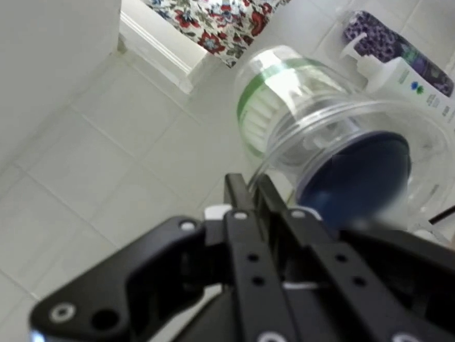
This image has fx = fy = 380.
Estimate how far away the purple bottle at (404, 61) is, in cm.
66.3
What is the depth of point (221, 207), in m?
0.145
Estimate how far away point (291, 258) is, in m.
0.118
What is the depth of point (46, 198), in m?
0.515
